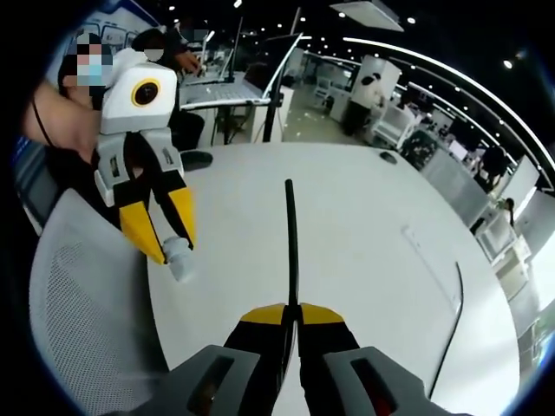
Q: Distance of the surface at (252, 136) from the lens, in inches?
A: 73.9
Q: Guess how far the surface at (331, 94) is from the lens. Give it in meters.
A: 3.477
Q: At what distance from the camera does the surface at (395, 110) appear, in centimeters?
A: 189.4
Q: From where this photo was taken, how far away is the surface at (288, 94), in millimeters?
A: 1581
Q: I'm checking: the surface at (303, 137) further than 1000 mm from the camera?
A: yes
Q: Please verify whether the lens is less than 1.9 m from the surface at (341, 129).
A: no
